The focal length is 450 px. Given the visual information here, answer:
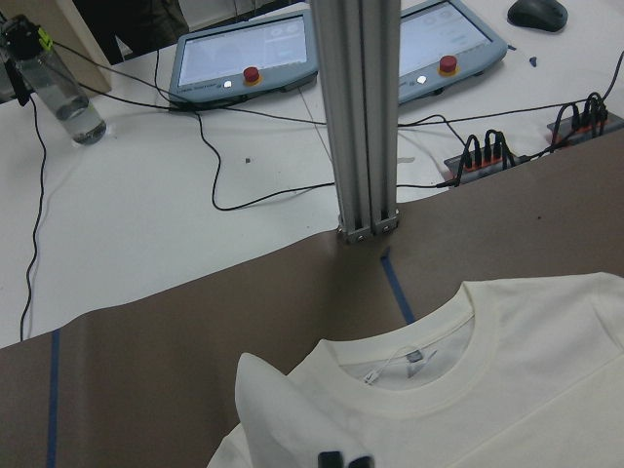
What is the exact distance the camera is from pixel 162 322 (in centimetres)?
53.1

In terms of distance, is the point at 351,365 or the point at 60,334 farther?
the point at 60,334

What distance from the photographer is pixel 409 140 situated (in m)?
0.764

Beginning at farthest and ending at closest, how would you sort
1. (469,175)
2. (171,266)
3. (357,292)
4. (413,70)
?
1. (413,70)
2. (171,266)
3. (469,175)
4. (357,292)

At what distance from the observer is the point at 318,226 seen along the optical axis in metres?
0.701

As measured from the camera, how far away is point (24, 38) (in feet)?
2.418

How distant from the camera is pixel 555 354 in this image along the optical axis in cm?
44.2

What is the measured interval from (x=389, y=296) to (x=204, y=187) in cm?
42.0

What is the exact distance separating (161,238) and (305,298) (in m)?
0.332

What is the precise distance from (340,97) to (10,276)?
667 millimetres

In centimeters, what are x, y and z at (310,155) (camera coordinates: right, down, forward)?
(-0.3, -14.1, 78.6)

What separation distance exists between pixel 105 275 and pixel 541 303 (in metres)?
0.615

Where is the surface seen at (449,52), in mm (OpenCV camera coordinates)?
(249, -335, 822)

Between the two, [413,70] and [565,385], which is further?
[413,70]

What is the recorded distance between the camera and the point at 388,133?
420mm

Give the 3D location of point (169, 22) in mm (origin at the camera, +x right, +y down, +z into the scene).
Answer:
(-377, -563, 1192)

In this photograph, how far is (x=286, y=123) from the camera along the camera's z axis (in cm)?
84.0

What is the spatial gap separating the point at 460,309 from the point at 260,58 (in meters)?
0.661

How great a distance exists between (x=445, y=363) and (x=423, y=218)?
0.581 ft

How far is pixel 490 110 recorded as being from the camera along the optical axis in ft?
2.529

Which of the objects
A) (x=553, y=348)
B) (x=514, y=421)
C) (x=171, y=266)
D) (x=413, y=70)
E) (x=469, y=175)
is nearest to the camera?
(x=514, y=421)

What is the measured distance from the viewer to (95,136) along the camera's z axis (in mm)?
895

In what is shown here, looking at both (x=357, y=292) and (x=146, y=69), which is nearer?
(x=357, y=292)
